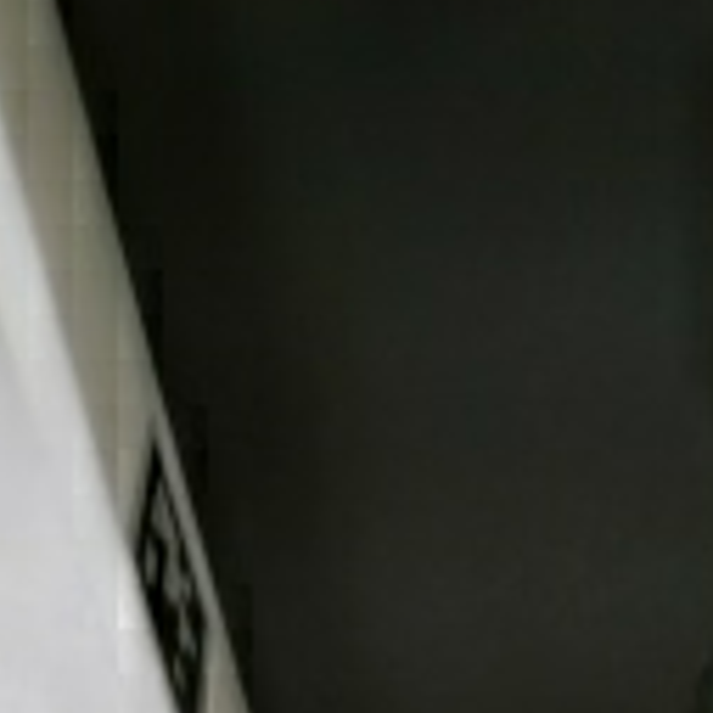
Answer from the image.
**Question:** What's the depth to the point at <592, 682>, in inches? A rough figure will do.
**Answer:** 6 in

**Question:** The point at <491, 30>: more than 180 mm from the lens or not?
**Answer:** no

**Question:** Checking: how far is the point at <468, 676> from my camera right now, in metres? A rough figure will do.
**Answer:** 0.16 m

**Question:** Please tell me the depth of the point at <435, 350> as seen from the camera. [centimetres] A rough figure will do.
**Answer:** 14 cm

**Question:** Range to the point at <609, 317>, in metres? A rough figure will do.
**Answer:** 0.15 m

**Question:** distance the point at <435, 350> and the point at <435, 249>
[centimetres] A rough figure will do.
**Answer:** 1 cm

